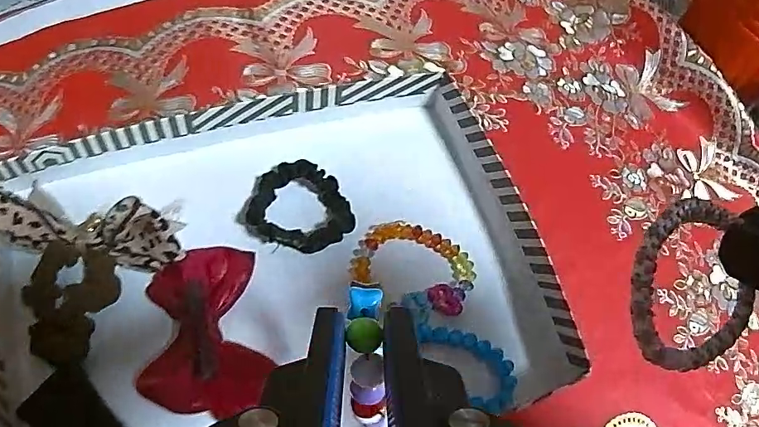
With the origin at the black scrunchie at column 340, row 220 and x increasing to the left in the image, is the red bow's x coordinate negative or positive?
positive
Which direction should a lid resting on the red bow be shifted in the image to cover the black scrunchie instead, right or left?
right
